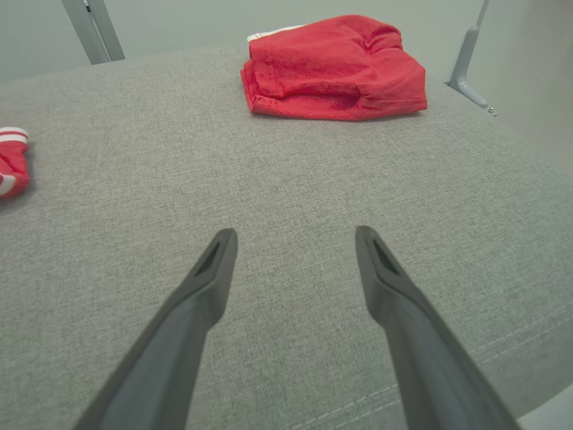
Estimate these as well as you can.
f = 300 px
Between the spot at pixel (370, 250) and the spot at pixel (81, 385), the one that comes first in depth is the spot at pixel (370, 250).
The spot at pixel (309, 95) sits 10.5 inches from the camera.
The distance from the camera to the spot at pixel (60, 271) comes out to 6.6 inches.
